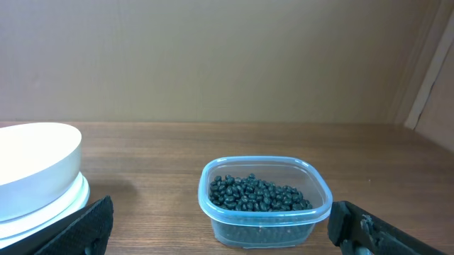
Q: How far do I shift left or right to line up with the white bowl at (40, 145)?
A: 11.7 in left to line up with the white bowl at (40, 145).
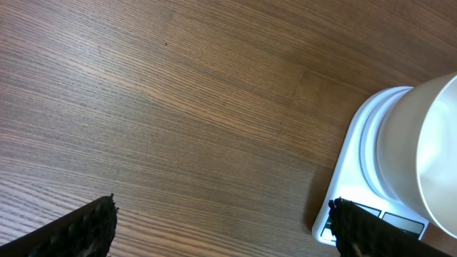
Q: How far do I shift left or right to line up with the white bowl at (418, 131)?
A: 6.4 in right to line up with the white bowl at (418, 131).
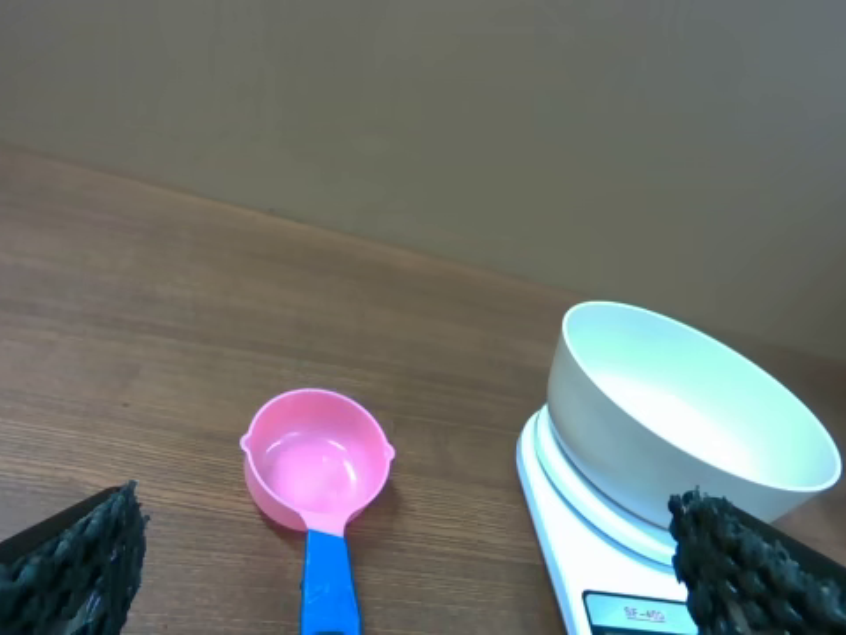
Q: How far do I shift left or right to line up with the scoop at (318, 448)?
A: 2.3 in left to line up with the scoop at (318, 448).
